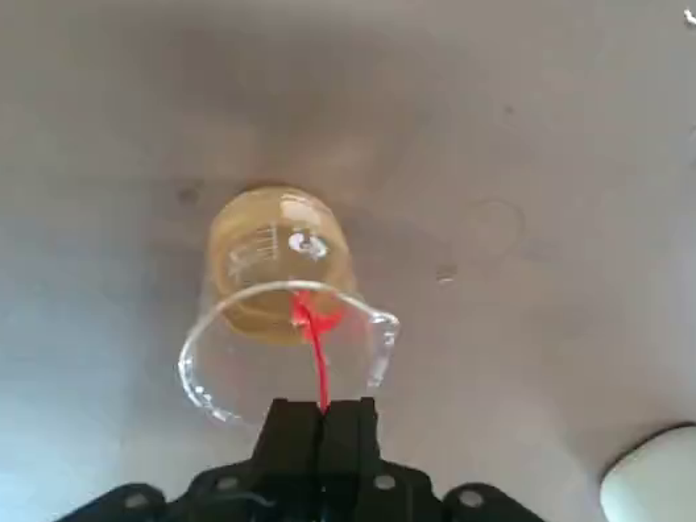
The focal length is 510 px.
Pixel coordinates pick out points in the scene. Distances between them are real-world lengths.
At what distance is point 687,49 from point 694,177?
0.076m

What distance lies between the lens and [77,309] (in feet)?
0.905

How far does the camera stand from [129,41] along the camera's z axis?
212 millimetres

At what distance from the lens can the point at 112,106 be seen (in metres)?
0.225

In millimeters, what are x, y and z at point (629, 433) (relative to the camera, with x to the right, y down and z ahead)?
(231, 141, 410)

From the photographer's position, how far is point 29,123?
0.224 metres

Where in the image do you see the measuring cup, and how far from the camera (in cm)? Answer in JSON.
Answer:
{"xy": [285, 324], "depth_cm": 25.3}

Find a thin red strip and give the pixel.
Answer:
[318,347]

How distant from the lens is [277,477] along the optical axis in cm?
10.3

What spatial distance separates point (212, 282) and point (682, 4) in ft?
0.818

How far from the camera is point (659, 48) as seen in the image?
0.801 ft

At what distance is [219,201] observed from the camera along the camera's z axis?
0.255 meters

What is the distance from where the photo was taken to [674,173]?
0.929ft

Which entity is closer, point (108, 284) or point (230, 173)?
point (230, 173)

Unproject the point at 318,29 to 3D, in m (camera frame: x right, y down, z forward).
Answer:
(-0.013, -0.100, 0.220)

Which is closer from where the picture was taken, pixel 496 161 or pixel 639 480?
pixel 496 161

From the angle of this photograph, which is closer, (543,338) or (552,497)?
(543,338)

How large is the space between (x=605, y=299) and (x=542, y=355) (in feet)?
0.182

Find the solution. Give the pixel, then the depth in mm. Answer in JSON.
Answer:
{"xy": [278, 243], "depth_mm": 204}

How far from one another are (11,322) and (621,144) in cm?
34.1
